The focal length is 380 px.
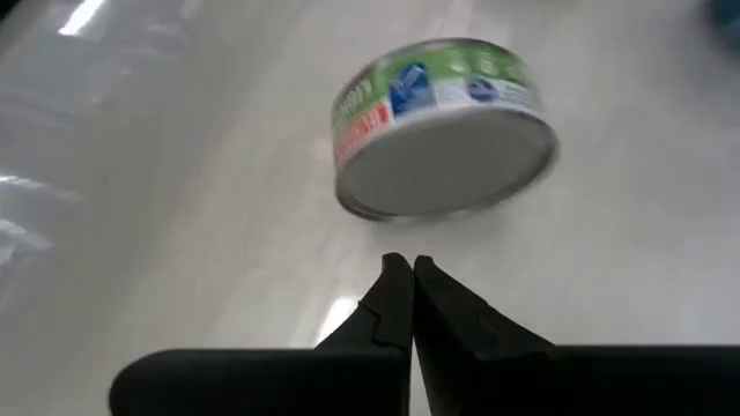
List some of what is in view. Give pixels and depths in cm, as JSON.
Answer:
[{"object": "green-labelled round tin", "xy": [445, 127], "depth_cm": 12.0}]

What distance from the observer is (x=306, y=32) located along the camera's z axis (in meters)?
0.245

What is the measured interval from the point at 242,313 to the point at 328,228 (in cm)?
6.0

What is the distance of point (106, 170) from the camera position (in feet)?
0.733

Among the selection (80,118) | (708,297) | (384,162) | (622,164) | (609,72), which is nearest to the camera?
(384,162)

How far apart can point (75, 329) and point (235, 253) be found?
0.090 m

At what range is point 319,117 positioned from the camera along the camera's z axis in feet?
0.724

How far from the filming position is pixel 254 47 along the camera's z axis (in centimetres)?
24.5

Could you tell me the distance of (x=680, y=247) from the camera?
0.570ft

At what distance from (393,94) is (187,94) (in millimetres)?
175

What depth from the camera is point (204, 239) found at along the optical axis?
20.1 centimetres

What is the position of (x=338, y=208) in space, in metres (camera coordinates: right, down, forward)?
(-0.019, -0.002, 0.199)

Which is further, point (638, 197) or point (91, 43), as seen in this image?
point (91, 43)

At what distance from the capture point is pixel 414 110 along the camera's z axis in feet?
0.383

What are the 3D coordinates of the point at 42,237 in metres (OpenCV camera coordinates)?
(-0.189, 0.015, 0.211)

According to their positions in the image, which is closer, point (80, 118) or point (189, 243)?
point (189, 243)

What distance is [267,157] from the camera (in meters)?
0.214

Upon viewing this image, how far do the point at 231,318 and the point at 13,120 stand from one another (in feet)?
0.693
